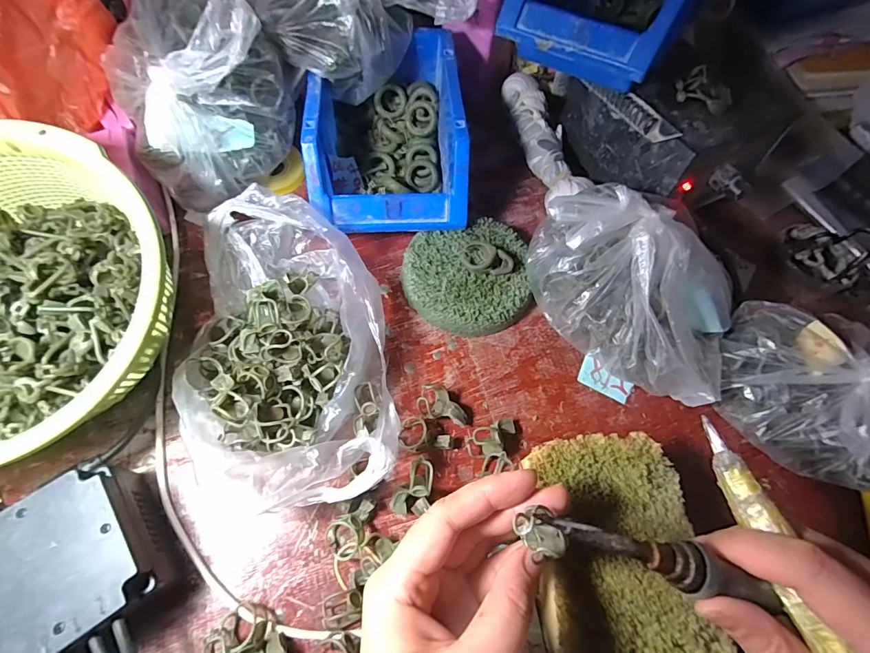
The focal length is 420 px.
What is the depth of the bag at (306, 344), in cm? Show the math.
Endpoints: (257, 185), (257, 515)
Physical size: about 22.7 cm
Size in pixels = 515 - 185 = 330 px
Depth = focal length * physical size / size in pixels = 420 * 22.7 / 330 = 28.9 cm
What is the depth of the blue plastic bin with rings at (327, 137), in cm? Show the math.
Endpoints: (416, 29), (415, 231)
Physical size: about 17.1 cm
Size in pixels = sqrt((416 - 415)^2 + (231 - 29)^2) = 202 px
Depth = focal length * physical size / size in pixels = 420 * 17.1 / 202 = 35.6 cm
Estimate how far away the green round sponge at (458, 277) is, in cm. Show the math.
Endpoints: (400, 277), (527, 277)
Physical size: about 10.0 cm
Size in pixels = 527 - 400 = 127 px
Depth = focal length * physical size / size in pixels = 420 * 10.0 / 127 = 33.1 cm
